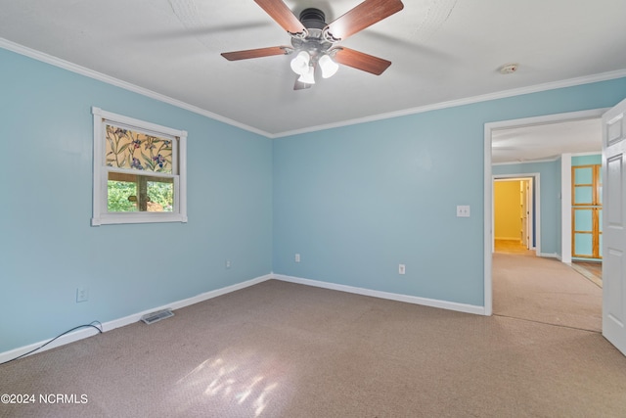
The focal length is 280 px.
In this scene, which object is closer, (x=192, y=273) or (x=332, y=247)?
(x=192, y=273)

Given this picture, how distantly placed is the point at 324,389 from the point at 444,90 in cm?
296

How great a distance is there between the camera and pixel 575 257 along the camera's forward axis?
612 cm

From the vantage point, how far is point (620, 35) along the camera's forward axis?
6.40 feet

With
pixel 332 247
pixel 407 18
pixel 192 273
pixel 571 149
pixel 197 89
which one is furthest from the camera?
pixel 571 149

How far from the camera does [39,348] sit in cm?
225

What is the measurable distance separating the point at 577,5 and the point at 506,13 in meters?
0.39

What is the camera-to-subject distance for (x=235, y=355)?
2215 mm

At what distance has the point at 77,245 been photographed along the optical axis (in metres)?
2.47

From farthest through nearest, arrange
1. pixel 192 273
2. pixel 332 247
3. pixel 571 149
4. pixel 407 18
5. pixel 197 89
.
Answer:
pixel 571 149 → pixel 332 247 → pixel 192 273 → pixel 197 89 → pixel 407 18

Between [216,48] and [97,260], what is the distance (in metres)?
2.18

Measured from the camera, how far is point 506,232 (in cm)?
1014

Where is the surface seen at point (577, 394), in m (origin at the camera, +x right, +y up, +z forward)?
(1.67, -1.17, 1.75)

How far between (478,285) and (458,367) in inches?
52.3

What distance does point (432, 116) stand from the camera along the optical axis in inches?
131

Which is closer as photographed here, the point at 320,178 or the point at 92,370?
the point at 92,370

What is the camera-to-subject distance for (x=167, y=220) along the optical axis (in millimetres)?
3148

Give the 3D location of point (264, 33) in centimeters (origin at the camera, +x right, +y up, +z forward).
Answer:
(-34, 124, 197)

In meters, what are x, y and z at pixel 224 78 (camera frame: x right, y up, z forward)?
(-0.84, 1.24, 2.64)

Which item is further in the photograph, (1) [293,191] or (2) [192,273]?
(1) [293,191]

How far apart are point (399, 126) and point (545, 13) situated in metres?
1.84

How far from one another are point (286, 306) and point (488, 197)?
102 inches

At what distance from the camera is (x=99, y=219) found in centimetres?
258
